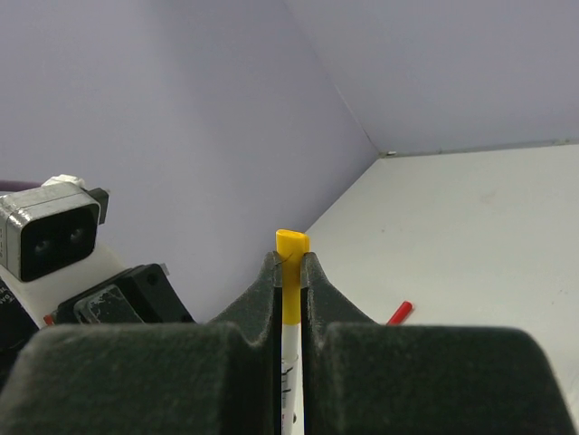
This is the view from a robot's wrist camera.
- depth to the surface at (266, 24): 0.757 m
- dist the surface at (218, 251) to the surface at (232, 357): 0.753 m
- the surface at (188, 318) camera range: 0.218 m
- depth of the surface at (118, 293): 0.193 m
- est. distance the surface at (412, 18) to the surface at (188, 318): 0.590 m
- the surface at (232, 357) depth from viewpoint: 0.039 m
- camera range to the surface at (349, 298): 0.536 m
